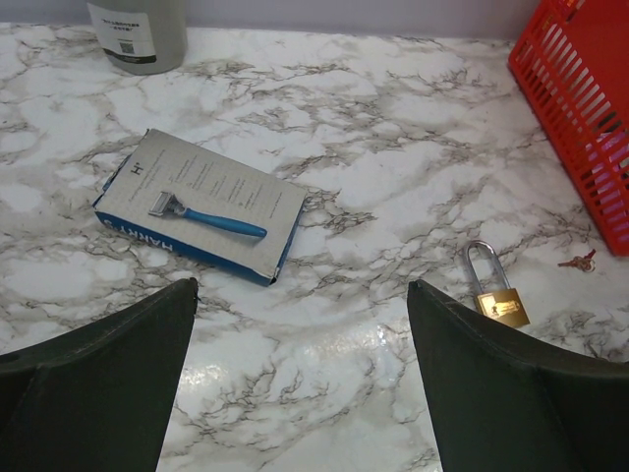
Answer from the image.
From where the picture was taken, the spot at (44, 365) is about 0.070 m away.
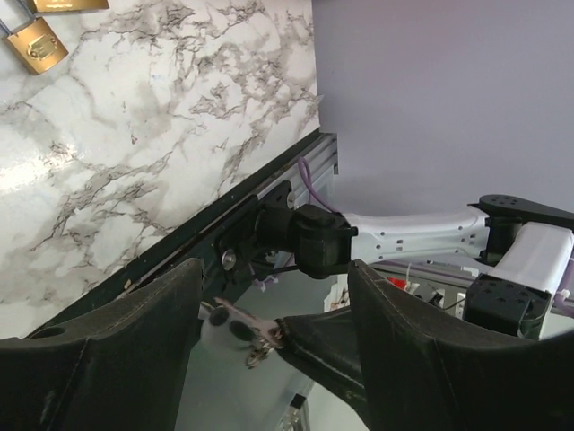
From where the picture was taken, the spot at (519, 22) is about 0.509 m away.
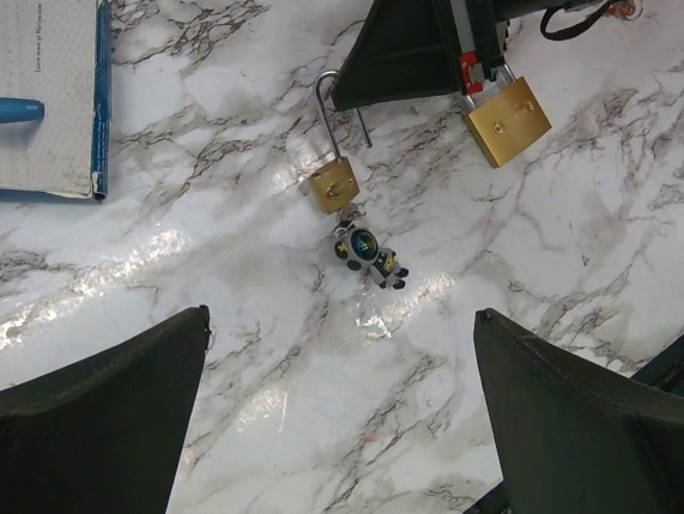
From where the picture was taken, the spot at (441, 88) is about 0.242 m away.
